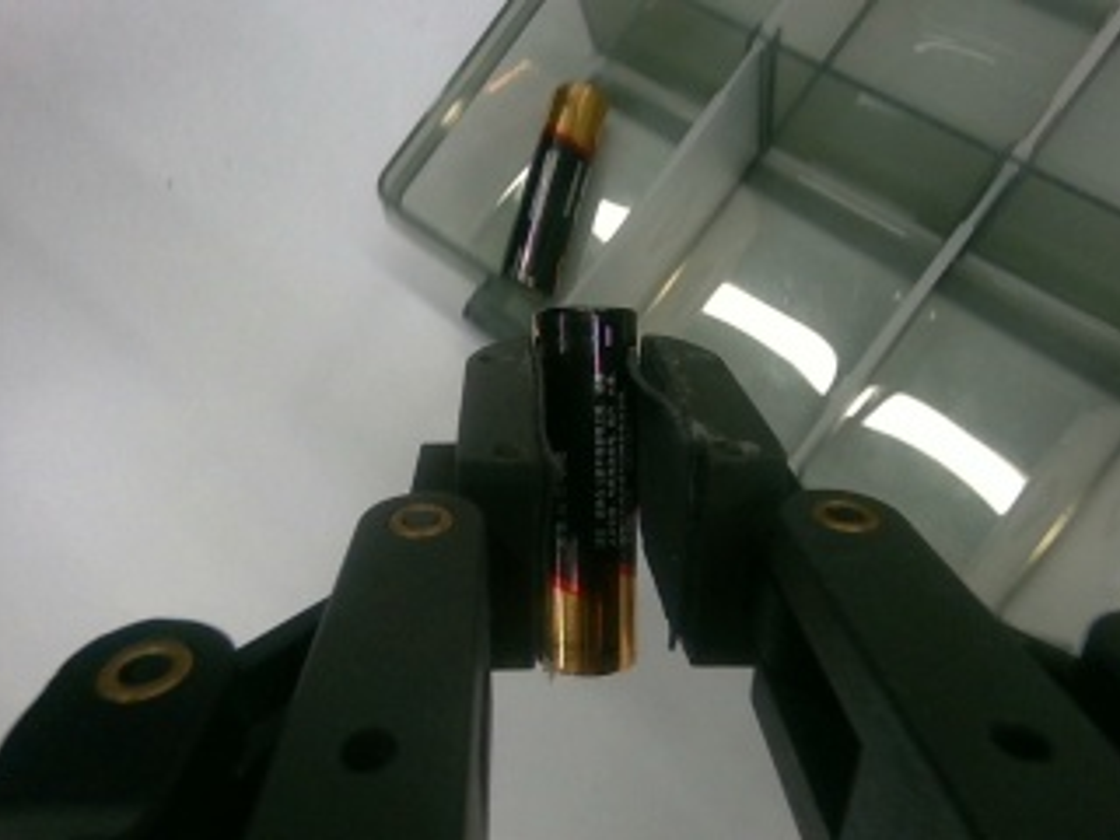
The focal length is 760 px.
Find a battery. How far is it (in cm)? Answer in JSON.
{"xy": [579, 337], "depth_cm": 9.1}
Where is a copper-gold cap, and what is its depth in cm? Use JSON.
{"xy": [579, 106], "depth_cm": 17.5}
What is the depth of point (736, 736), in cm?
15.8
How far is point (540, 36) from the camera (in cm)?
15.9
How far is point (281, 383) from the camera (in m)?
0.200
